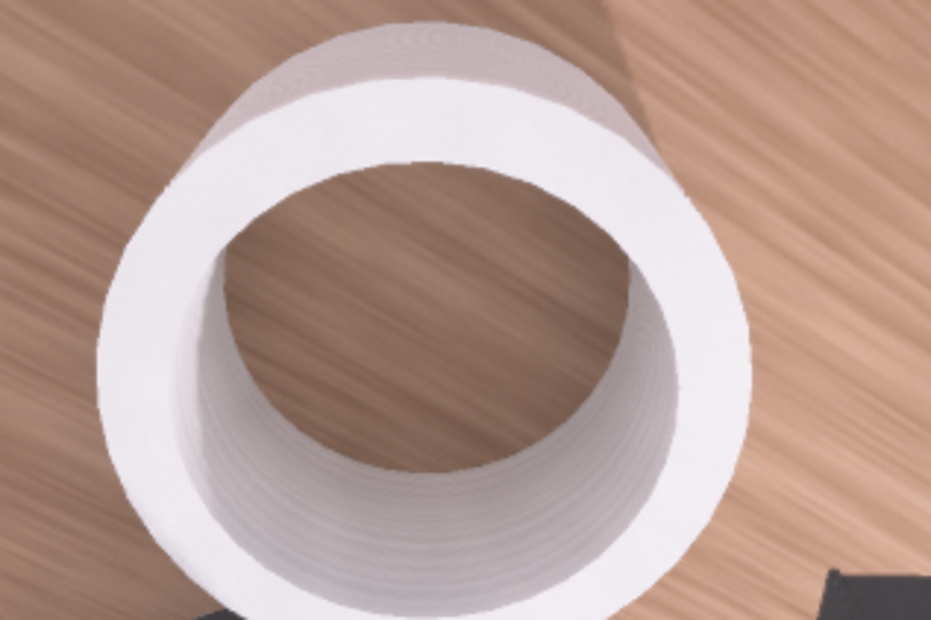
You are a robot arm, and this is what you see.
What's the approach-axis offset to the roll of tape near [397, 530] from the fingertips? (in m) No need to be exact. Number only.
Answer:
0.08
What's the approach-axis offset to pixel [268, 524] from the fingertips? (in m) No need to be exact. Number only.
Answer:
0.07
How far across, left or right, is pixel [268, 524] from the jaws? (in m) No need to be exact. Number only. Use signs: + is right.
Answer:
-0.02
